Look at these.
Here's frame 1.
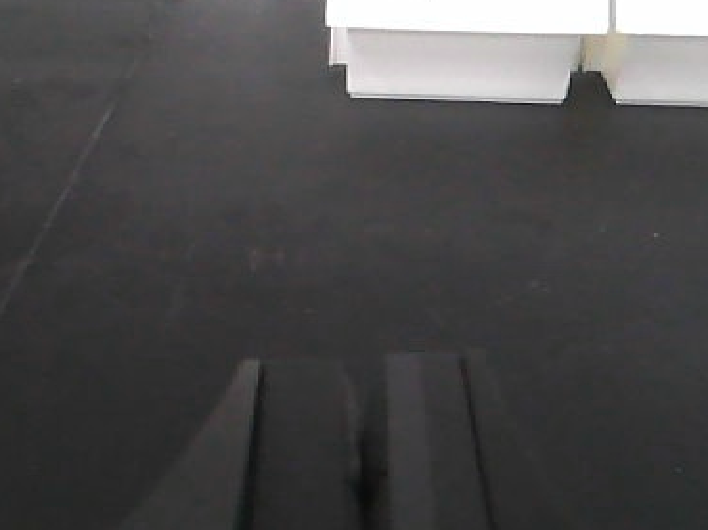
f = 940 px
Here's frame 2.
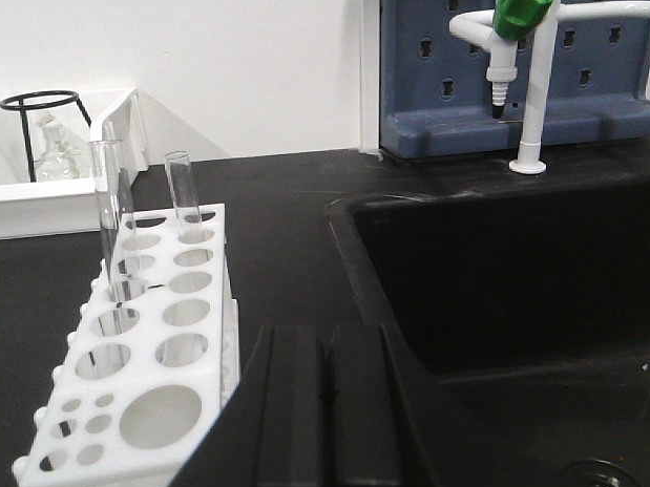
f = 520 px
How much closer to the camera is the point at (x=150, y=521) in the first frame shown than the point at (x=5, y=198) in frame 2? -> 44.2 cm
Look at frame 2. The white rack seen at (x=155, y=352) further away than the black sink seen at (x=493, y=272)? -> nope
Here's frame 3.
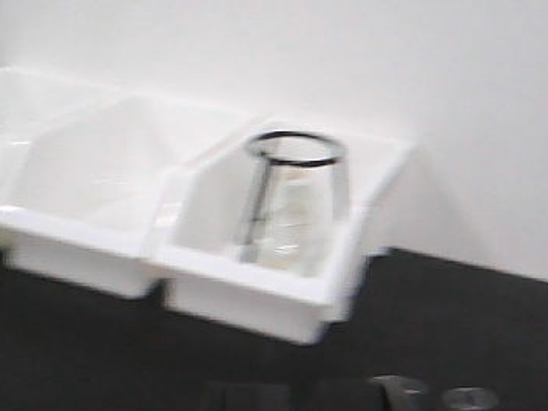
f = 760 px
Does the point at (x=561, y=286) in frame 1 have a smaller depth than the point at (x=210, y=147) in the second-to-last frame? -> yep
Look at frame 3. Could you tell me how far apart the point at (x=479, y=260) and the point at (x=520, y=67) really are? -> 19.6 cm
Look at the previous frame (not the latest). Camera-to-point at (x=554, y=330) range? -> 71.7 cm
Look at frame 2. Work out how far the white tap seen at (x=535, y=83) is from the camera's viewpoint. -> 62.4 cm
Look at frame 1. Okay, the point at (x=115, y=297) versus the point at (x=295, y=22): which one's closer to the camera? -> the point at (x=115, y=297)
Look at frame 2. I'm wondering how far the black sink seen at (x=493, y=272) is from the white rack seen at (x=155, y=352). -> 51.2 cm
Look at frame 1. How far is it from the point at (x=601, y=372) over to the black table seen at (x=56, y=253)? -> 23.5 cm
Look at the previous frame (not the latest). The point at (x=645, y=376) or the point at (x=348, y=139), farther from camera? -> the point at (x=348, y=139)
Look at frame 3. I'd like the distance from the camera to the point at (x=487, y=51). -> 70.1 cm
